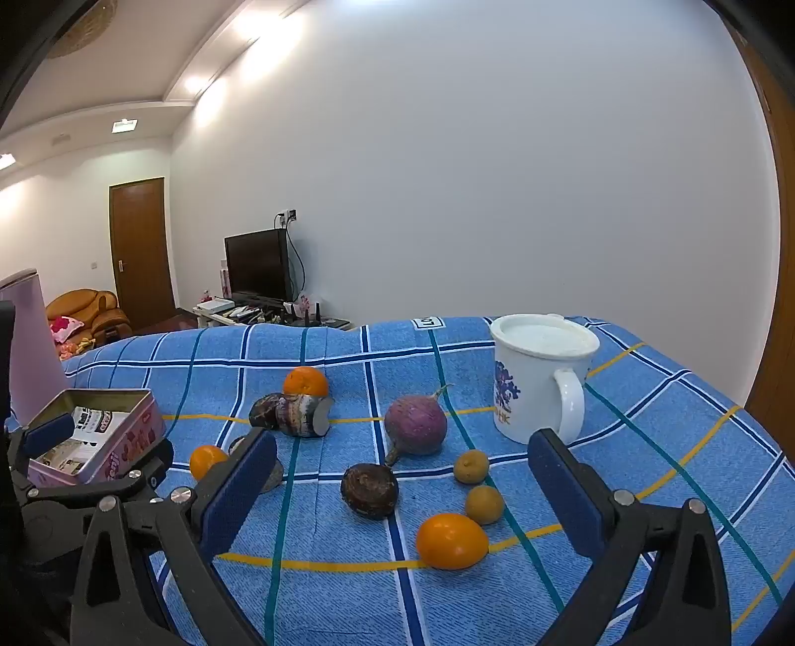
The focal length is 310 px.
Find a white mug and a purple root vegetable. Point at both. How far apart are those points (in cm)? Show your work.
White mug: at (542, 353), depth ≈ 20.9 cm
Purple root vegetable: at (415, 422), depth ≈ 22.6 cm
Difference across the image ≈ 10.7 cm
Depth difference = 22.6 - 20.9 = 1.7 cm
Straight-line distance = √(difference across the image² + depth difference²) = √(10.7² + 1.7²) = 10.8 cm
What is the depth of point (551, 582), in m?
0.12
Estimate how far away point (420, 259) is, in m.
1.31
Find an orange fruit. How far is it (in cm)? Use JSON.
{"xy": [451, 541], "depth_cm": 14.1}
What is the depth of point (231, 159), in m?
1.91
